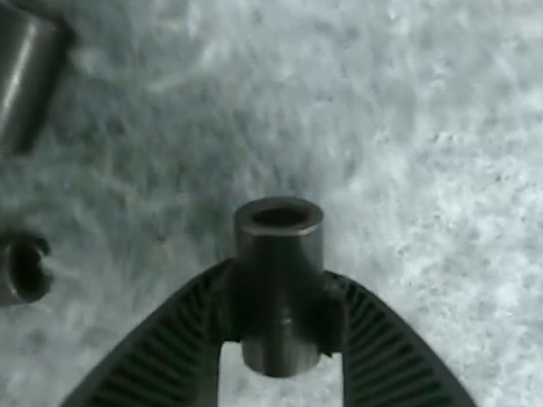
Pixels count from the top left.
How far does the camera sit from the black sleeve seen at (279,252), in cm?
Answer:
10.6
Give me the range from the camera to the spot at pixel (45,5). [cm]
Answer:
14.5
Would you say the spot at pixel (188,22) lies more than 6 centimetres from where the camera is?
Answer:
Yes.
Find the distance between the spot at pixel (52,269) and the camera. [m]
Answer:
0.154
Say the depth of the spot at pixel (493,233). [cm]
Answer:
12.9
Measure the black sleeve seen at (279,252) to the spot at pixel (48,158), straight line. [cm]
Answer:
8.0
